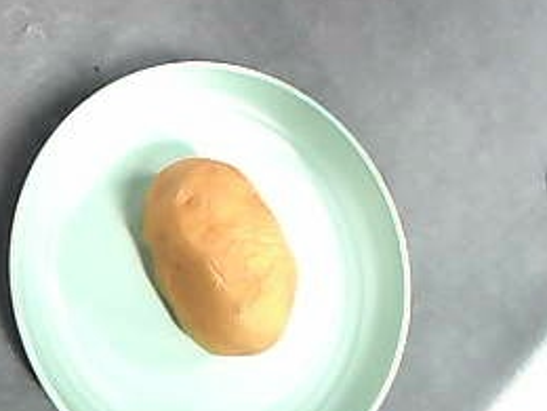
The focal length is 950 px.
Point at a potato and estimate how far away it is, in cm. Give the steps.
Pixel: (221, 256)
Edges: (173, 164), (266, 351)
Apparent size = sqrt((266 - 173)^2 + (351 - 164)^2) = 209 px
Real size: about 9.4 cm
Distance = focal length * real size / apparent size = 950 * 9.4 / 209 = 42.7 cm
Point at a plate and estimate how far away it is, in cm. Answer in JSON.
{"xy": [87, 346], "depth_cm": 44.1}
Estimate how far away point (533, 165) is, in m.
0.548
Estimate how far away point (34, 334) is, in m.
0.423
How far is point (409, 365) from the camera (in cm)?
49.8
